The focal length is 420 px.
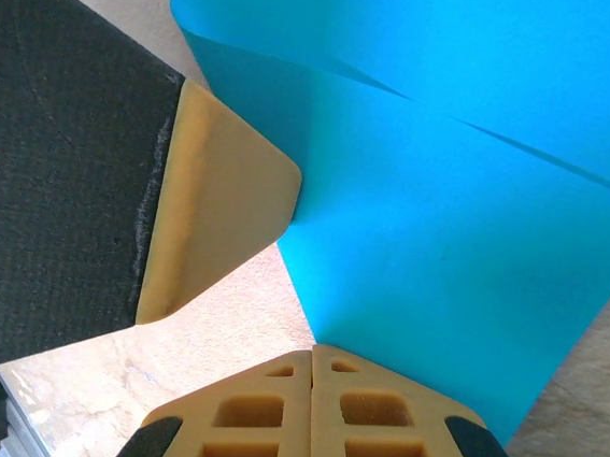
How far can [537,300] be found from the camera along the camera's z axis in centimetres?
6.7

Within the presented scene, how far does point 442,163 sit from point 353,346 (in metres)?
0.04

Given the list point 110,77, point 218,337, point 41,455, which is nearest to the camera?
point 110,77

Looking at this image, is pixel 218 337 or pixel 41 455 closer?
pixel 218 337

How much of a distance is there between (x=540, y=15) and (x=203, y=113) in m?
0.05

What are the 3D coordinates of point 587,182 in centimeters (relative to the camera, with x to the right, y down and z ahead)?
(4.0, -0.7, 5.9)

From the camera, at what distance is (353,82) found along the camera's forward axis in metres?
0.08

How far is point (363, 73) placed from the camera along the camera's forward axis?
0.08m

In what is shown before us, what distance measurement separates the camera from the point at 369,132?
0.08 m

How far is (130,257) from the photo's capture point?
0.188 ft

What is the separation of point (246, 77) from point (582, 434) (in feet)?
0.30

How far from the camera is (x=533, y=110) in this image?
6.1cm

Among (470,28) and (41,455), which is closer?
(470,28)

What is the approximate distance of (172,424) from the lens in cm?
6.3

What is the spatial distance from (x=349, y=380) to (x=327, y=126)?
4.8 cm

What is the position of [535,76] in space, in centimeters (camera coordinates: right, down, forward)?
(3.3, -2.2, 6.0)

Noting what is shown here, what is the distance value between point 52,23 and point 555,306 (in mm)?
78

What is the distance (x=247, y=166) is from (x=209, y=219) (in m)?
0.01

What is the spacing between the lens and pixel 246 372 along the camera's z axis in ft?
0.26

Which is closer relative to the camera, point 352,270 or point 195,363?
point 352,270

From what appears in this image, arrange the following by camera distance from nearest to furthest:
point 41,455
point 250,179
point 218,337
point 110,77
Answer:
point 110,77 < point 250,179 < point 218,337 < point 41,455

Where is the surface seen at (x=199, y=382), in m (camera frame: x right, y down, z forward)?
(-0.034, 0.049, 0.137)

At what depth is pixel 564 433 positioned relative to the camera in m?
0.07
